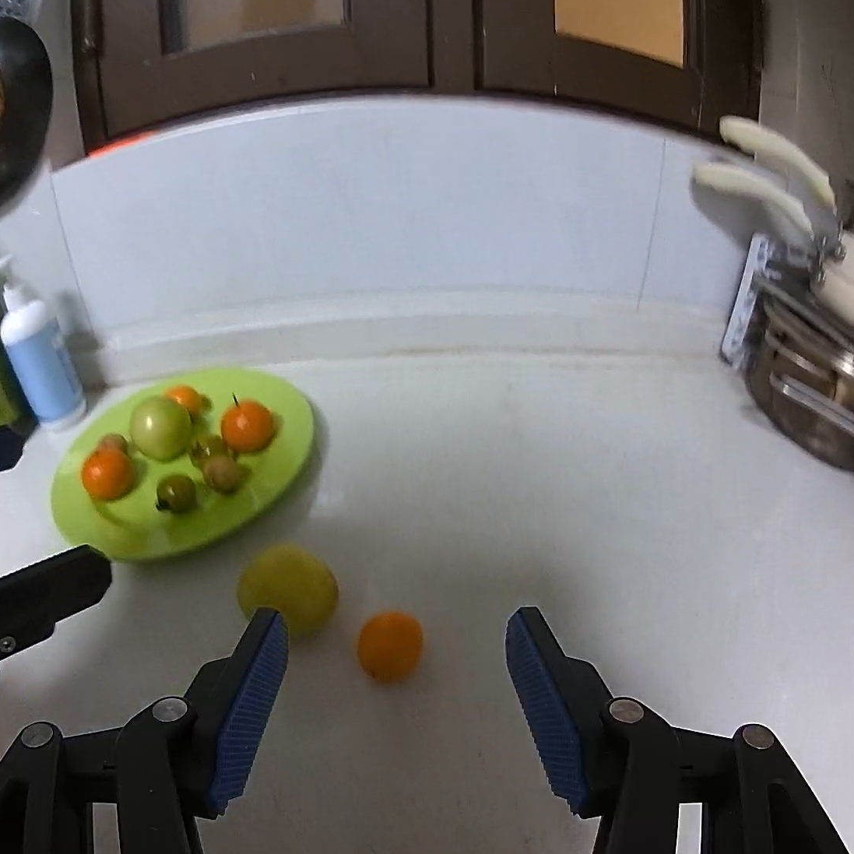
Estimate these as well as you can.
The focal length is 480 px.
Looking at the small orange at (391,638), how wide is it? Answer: 0.031 metres
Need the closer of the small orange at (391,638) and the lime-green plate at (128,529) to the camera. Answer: the small orange
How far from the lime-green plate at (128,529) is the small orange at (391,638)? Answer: 0.202 metres
